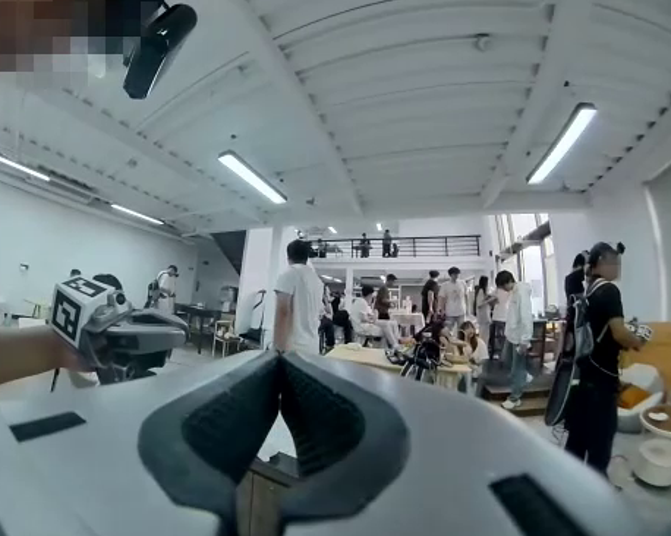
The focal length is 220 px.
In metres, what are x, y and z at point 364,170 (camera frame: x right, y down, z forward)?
(0.384, -1.186, 2.602)

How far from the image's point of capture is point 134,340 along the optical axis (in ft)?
0.606

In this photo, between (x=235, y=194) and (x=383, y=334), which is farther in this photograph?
(x=383, y=334)

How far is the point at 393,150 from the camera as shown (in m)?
2.178

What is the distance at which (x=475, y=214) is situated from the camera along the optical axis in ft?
10.356

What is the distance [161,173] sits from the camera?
2.394 meters

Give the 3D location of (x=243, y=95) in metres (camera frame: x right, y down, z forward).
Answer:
(-0.681, -1.400, 1.365)

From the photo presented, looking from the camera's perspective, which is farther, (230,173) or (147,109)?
(230,173)

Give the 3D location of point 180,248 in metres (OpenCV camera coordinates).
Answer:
(-3.728, -0.431, 4.496)

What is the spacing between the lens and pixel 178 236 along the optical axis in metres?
4.213

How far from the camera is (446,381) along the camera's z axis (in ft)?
6.501

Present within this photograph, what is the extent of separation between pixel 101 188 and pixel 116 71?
8.777ft

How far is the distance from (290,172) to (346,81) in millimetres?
1468

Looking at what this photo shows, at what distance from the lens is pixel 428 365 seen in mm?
1927

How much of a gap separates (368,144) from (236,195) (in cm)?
231.3

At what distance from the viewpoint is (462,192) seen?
3.033 meters

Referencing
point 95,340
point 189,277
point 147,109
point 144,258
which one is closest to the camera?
point 95,340

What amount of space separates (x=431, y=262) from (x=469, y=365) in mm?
3652

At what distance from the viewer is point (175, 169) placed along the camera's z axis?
2.115 m

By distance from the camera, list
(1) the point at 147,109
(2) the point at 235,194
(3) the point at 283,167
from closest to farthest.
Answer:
1. (1) the point at 147,109
2. (3) the point at 283,167
3. (2) the point at 235,194

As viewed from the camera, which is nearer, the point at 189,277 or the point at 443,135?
the point at 443,135

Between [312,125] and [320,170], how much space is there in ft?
3.300

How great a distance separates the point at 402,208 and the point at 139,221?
5114 millimetres
